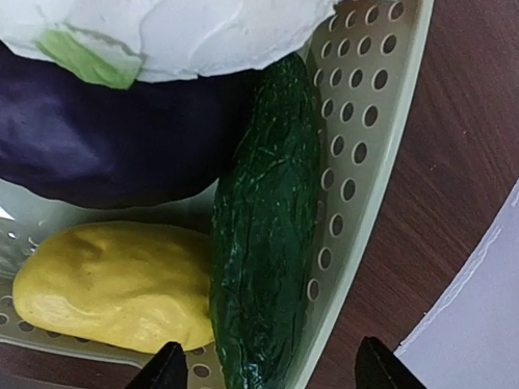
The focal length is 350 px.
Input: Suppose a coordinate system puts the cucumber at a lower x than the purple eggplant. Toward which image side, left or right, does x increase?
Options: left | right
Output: left
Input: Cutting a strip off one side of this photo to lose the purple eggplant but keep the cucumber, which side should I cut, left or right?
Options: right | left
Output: left
